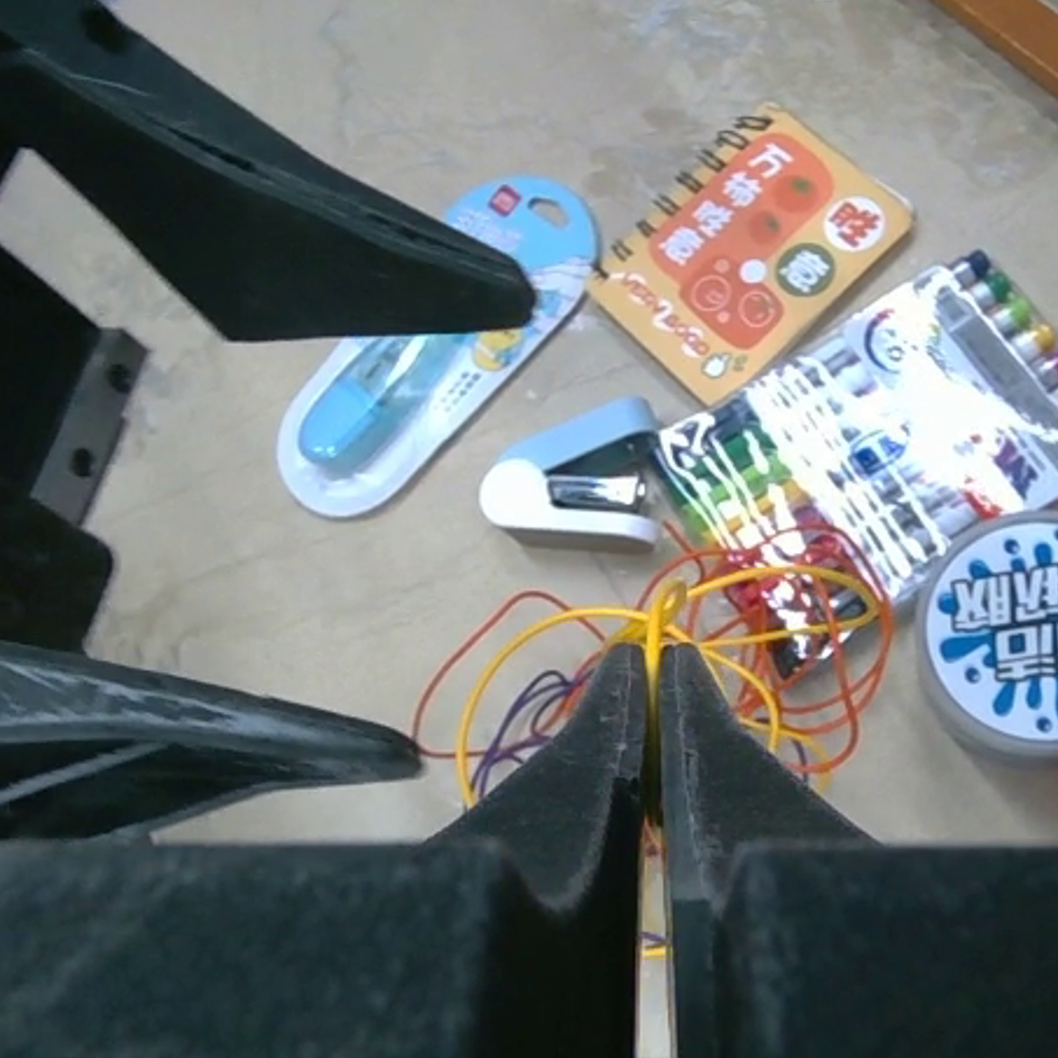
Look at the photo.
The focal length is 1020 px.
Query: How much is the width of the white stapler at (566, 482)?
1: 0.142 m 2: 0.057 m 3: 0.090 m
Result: 2
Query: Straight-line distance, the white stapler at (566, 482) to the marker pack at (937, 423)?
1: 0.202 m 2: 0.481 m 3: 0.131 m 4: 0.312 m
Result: 3
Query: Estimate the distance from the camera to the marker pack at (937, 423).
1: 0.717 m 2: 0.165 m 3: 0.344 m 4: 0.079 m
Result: 3
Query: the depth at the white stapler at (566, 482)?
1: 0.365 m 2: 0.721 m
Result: 1
